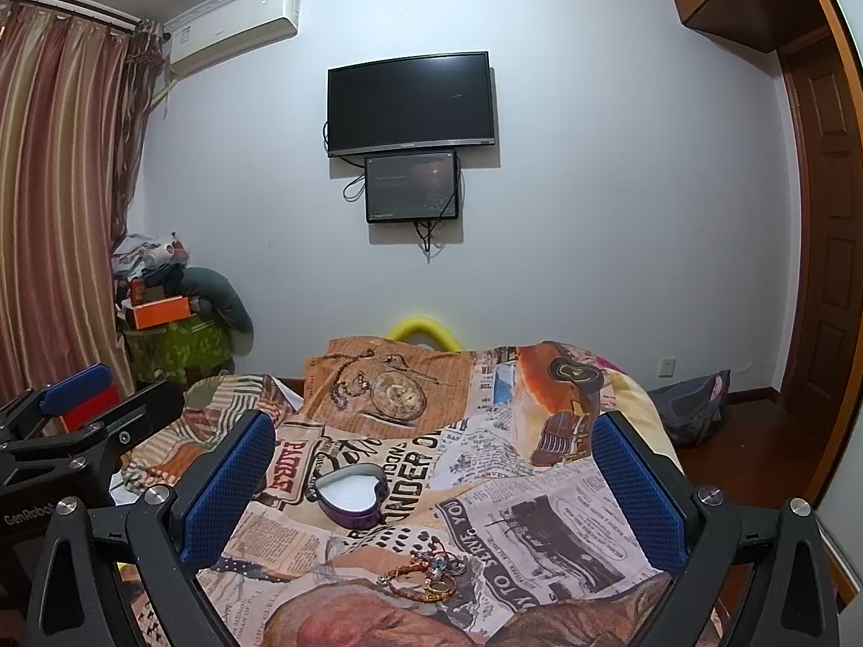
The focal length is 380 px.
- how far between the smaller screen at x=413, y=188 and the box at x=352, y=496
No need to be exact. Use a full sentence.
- distance from the smaller screen to the box is roughly 1.30m
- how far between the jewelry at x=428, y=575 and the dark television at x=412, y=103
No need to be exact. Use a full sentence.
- distance from the jewelry to the dark television is roughly 1.61m
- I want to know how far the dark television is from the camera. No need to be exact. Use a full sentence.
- Along the camera's viewing axis, the dark television is 1.43m out.
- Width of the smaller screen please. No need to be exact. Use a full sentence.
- The real-world width of the smaller screen is close to 0.39m.
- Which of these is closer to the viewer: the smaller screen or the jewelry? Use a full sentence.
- In the comparison between the smaller screen and the jewelry, the closer to the camera is the jewelry.
